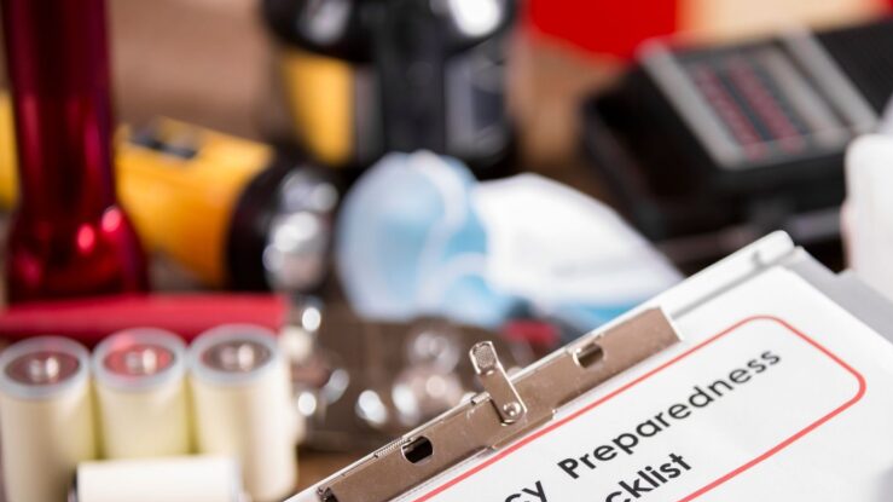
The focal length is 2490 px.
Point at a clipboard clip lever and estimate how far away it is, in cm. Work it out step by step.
Location: (499, 409)
Edges: (323, 498), (667, 317)
Span in pixels = √((667 − 323)² + (498 − 317)²) = 389 px
True span ≈ 11.1 cm
Depth = focal length × true span / span in pixels = 2490 × 11.1 / 389 = 71.1 cm
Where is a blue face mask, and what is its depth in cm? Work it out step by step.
Location: (486, 249)
Edges: (338, 228), (679, 277)
Span in pixels = √((679 − 338)² + (277 − 228)²) = 345 px
True span ≈ 14.1 cm
Depth = focal length × true span / span in pixels = 2490 × 14.1 / 345 = 101.8 cm
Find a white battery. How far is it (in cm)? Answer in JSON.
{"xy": [245, 407], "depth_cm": 87.8}
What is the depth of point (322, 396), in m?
0.940
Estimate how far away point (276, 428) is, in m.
0.893
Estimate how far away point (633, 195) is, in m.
1.045
